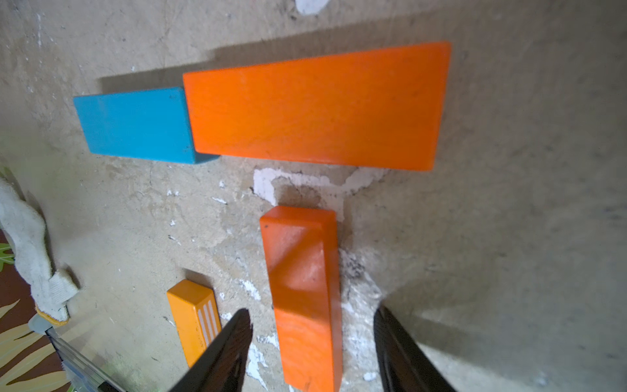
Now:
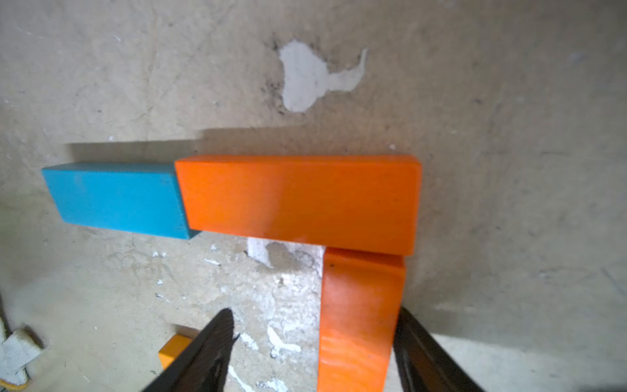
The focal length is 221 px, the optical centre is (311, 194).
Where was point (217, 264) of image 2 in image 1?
[224, 202]
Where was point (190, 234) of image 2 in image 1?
[196, 158]
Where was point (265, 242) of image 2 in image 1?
[271, 176]
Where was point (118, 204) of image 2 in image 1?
[133, 128]
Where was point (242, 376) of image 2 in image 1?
hidden
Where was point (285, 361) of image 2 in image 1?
hidden
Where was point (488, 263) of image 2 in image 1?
[531, 198]
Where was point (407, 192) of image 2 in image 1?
[430, 81]
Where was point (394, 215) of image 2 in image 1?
[412, 115]
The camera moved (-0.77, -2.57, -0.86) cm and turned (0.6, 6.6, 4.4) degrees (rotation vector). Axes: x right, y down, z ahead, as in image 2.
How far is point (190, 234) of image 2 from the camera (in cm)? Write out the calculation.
Same point in image 1: (196, 158)
Lens distortion: small
Corrected for the turn = (196, 158) rotated by (-0.6, -6.6, -4.4) degrees = (159, 168)
Disparity in y = 168 - 234 = -66 px
Pixels from centre = 168 - 194 = -26 px
Depth = (focal length * move down - pixels from centre * move ahead) / disparity = (221 * (-2.57) - (-26) * (-0.86)) / (-66) = (-567.97 - 22.36) / (-66) = -590.33 / (-66) = 8.9 cm
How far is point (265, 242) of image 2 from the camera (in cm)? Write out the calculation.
Same point in image 1: (271, 176)
Lens distortion: small
Corrected for the turn = (271, 176) rotated by (-0.6, -6.6, -4.4) degrees = (243, 182)
Disparity in y = 182 - 242 = -60 px
Pixels from centre = 182 - 194 = -12 px
Depth = (focal length * move down - pixels from centre * move ahead) / disparity = (221 * (-2.57) - (-12) * (-0.86)) / (-60) = (-567.97 - 10.32) / (-60) = -578.29 / (-60) = 9.6 cm
